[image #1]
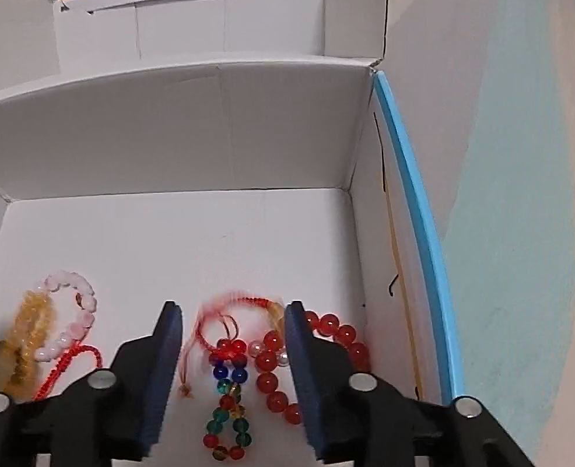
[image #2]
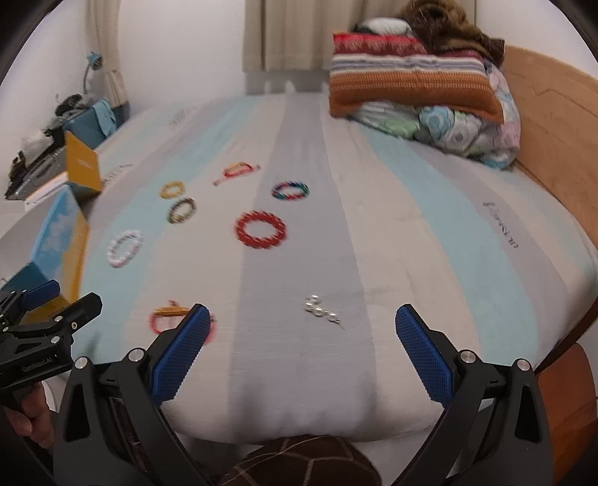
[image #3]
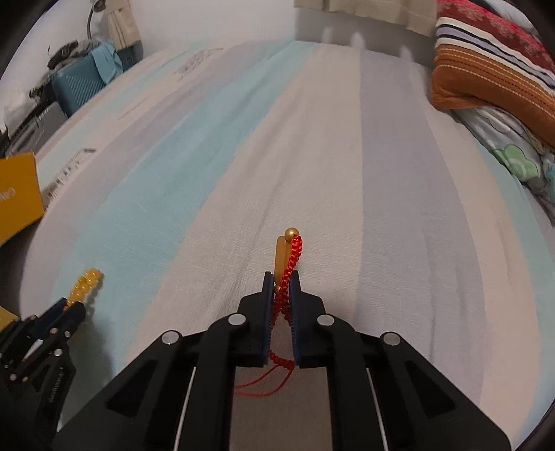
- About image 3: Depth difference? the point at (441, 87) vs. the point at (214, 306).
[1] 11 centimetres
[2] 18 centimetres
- [2]
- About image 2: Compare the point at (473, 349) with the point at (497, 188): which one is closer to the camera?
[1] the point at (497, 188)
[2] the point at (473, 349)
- [2]
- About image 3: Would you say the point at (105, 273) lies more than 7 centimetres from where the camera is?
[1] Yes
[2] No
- [1]
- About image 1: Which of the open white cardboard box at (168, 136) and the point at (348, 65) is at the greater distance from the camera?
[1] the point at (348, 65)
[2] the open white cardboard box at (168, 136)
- [2]
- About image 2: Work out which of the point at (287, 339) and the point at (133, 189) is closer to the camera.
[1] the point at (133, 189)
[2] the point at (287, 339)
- [2]
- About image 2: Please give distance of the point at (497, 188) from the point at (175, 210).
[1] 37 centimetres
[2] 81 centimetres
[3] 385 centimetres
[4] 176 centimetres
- [2]
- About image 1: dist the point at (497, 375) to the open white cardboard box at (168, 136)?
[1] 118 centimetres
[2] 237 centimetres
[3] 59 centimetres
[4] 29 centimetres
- [4]
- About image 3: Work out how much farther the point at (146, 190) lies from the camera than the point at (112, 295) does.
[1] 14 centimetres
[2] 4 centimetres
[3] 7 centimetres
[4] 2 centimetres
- [3]
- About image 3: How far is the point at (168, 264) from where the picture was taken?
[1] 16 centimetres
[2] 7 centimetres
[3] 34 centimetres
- [1]
